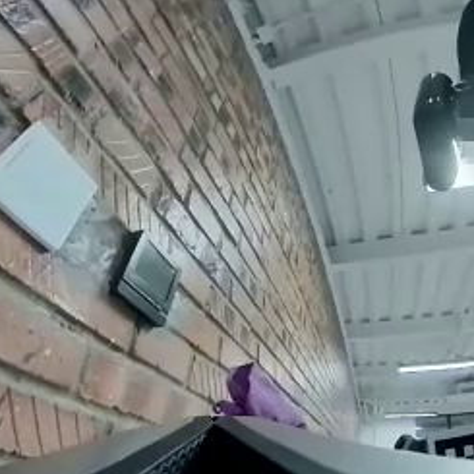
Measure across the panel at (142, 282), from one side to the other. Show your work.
Actual size ≈ 8.1 cm
Edges: (133, 309), (156, 247)
Apparent size = sqrt((156 - 133)^2 + (309 - 247)^2) = 66 px
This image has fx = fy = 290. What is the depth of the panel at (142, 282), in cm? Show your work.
Distance from the camera = focal length * actual size / apparent size = 290 * 8.1 / 66 = 35.6 cm
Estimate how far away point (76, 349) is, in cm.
25.5
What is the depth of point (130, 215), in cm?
34.6
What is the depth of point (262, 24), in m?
1.10
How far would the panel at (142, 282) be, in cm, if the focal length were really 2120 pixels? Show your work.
Distance from the camera = focal length * actual size / apparent size = 2120 * 8.1 / 66 = 260.2 cm
